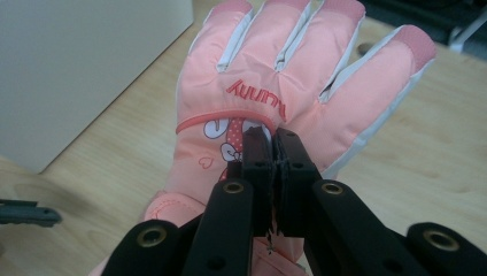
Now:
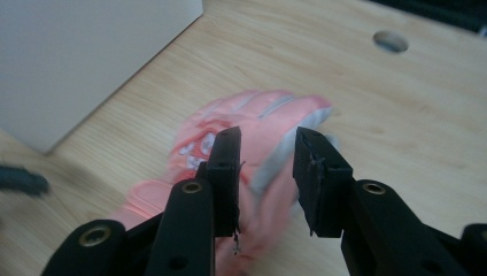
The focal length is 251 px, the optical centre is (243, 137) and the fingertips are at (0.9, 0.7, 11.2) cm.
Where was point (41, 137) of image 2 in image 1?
[38, 154]
